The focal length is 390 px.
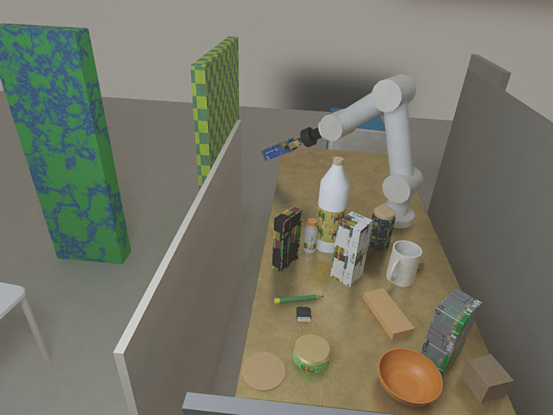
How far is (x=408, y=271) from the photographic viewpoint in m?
1.12

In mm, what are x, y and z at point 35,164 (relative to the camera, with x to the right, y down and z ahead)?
(-1332, -239, 2182)

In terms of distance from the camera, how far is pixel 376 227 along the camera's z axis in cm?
125.0

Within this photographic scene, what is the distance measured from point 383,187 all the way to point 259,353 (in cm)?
74.0

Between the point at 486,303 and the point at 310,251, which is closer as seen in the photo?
the point at 310,251

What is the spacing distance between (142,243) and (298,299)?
1.91m

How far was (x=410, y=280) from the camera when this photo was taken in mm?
1145

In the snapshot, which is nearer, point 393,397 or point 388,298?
point 393,397

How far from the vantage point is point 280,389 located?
0.86 metres

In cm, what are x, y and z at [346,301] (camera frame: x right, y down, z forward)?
(19.4, 26.1, 108.9)

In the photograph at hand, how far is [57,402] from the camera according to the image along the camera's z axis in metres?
1.72

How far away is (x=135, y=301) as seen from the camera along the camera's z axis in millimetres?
2243

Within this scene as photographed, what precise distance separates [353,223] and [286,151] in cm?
66.8

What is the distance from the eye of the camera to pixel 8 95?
1985 millimetres

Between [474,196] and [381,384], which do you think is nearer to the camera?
[381,384]

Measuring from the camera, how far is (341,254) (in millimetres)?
1111

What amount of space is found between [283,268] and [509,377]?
61.2 centimetres

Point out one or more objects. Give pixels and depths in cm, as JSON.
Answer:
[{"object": "mug", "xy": [403, 263], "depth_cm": 111.1}, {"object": "box", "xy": [450, 328], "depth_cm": 84.4}, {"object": "bowl", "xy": [409, 377], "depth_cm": 89.0}, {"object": "coaster", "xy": [263, 371], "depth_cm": 88.7}]
